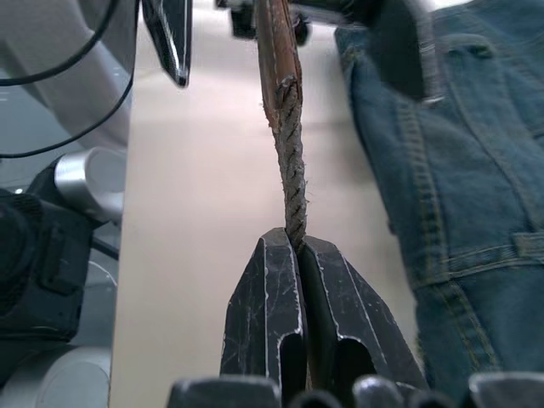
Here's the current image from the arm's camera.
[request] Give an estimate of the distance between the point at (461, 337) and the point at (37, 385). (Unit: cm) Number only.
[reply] 31.8
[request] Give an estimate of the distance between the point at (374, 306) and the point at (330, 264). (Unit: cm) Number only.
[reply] 1.3
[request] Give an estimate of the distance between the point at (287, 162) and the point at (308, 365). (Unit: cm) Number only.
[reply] 4.5
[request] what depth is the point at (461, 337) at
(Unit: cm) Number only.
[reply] 16.5
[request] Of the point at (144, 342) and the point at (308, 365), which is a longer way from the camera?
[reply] point at (144, 342)
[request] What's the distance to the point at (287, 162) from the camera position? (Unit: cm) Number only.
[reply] 8.1
